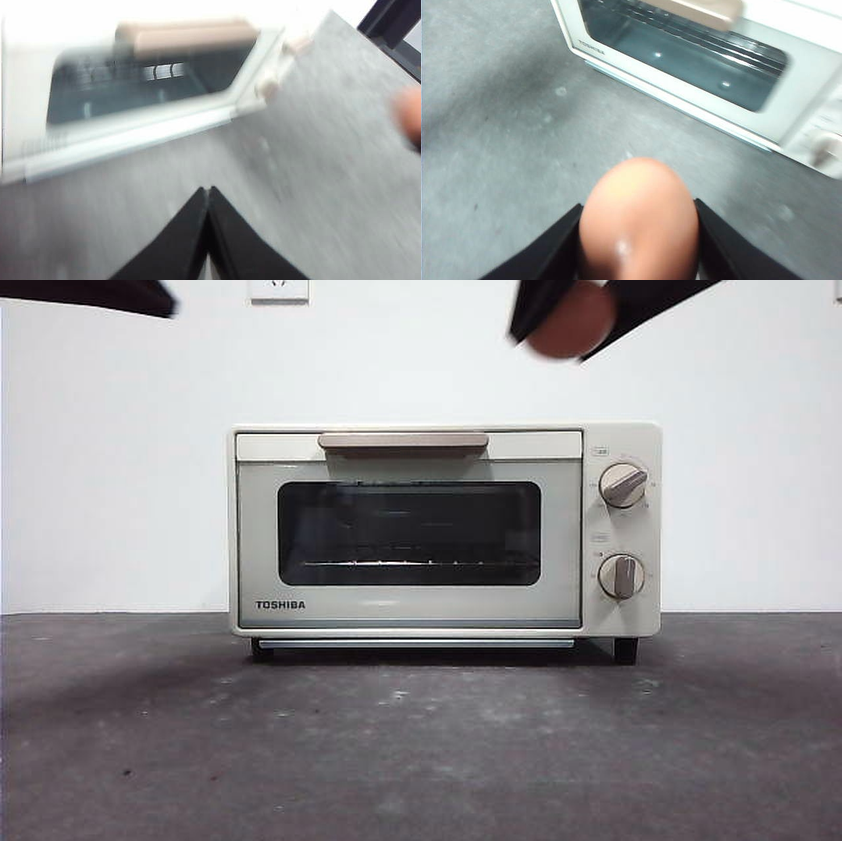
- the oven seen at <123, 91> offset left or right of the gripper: 0.112 meters left
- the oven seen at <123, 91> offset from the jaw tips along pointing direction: 0.341 meters
